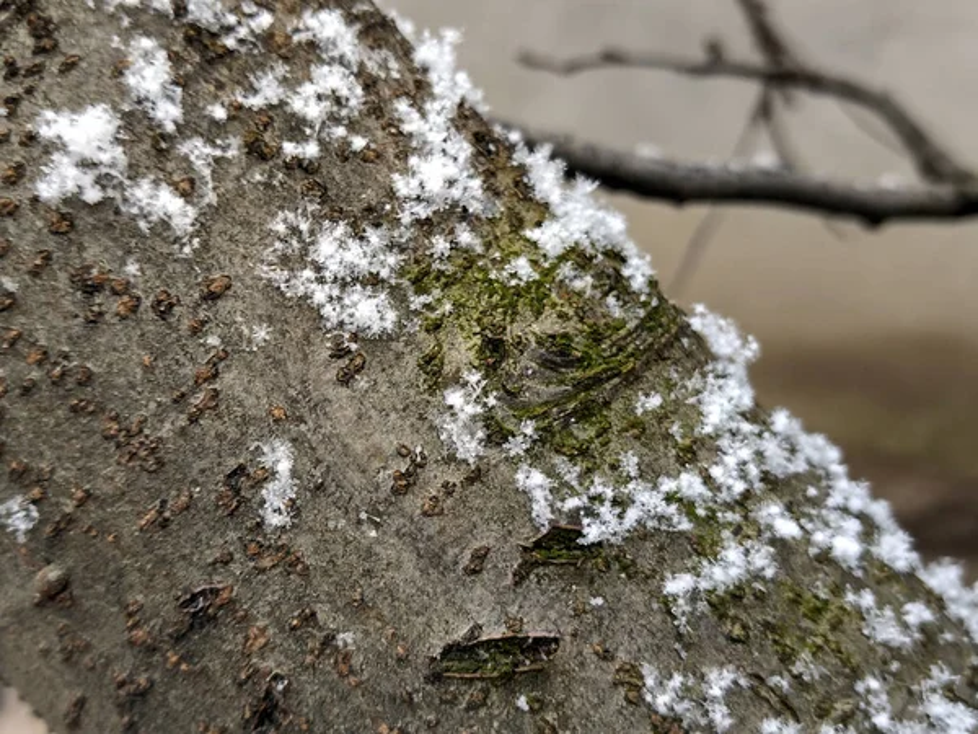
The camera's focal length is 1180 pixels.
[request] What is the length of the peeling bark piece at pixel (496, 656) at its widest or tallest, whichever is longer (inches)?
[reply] 0.6 inches
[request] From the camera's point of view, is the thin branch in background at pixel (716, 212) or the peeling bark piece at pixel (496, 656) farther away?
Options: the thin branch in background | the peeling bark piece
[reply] the thin branch in background
